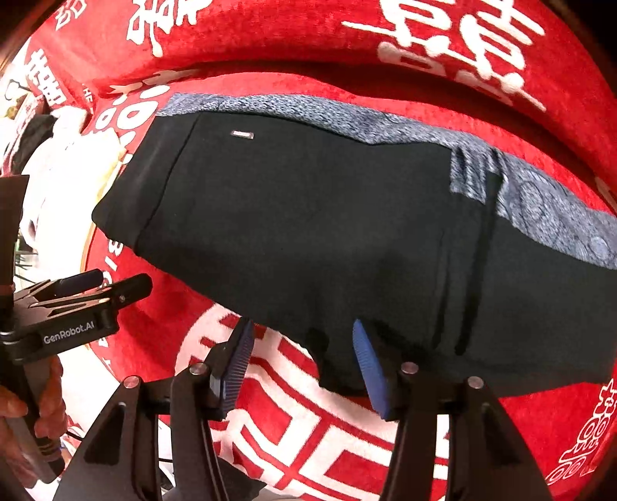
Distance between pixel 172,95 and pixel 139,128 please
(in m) Approx. 0.071 m
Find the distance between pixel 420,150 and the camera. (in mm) Approx. 165 mm
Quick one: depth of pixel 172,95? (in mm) Approx. 255 mm
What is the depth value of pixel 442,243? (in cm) Approx. 14.0 cm
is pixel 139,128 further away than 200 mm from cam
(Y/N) Y
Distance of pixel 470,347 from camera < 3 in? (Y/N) N
